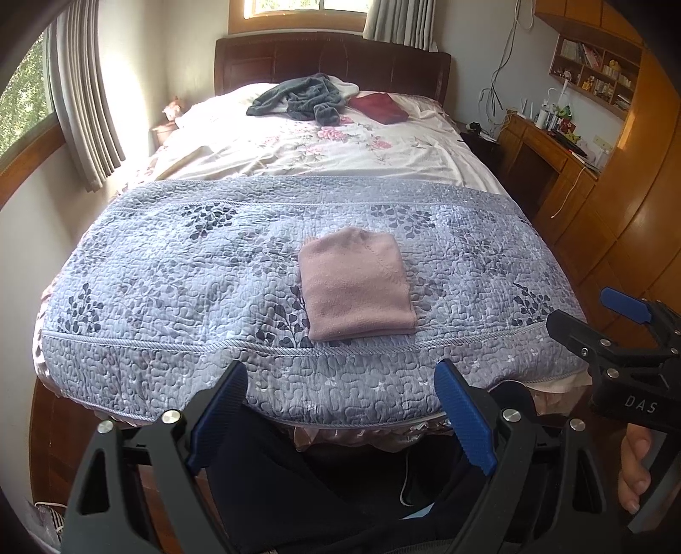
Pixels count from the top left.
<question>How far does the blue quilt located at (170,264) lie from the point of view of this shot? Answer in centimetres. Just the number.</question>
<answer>54.3</answer>
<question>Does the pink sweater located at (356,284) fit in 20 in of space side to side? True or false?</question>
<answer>true</answer>
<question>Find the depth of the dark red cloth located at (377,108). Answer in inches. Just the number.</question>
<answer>50.0</answer>
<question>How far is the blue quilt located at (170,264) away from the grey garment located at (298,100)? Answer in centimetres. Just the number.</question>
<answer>117.2</answer>
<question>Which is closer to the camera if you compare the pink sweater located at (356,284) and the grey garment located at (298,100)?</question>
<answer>pink sweater</answer>
